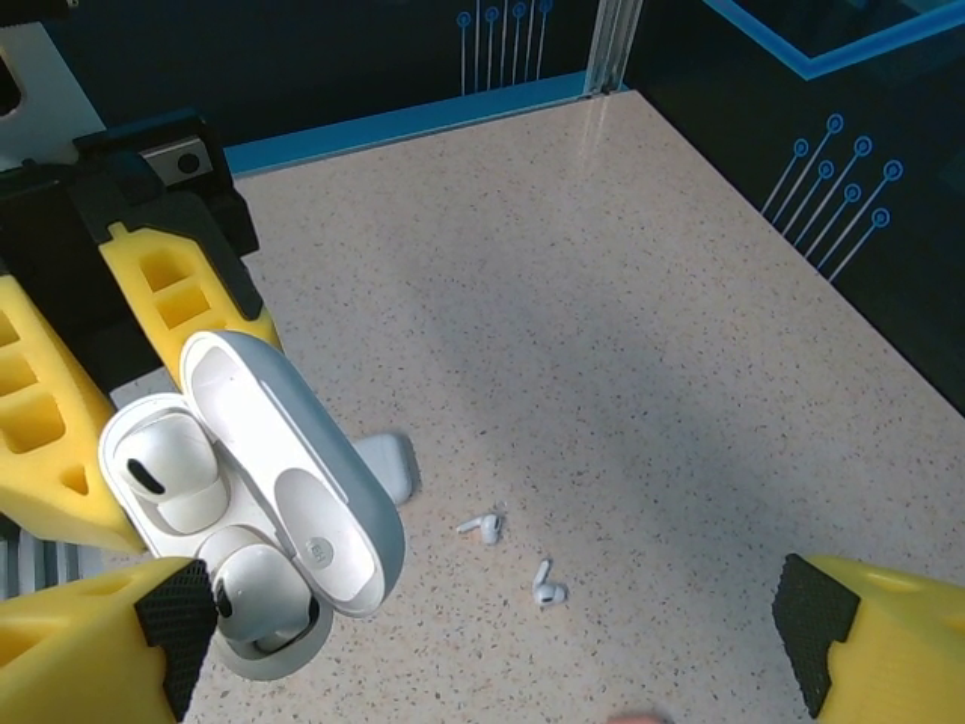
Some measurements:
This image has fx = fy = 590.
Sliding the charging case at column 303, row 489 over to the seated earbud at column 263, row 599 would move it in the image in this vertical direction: down.
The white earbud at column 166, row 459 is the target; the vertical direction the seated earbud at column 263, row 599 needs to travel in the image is up.
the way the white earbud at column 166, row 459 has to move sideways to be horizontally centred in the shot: right.
